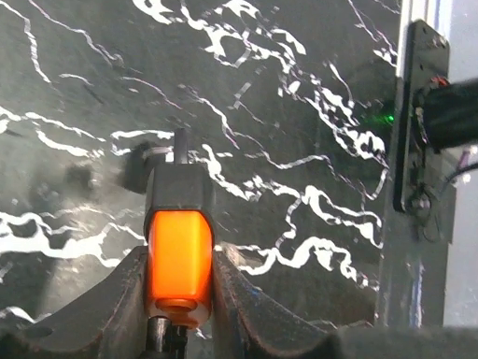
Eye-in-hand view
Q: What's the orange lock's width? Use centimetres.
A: Maybe 1.8 cm.
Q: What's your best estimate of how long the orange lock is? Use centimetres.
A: Probably 3.2 cm.
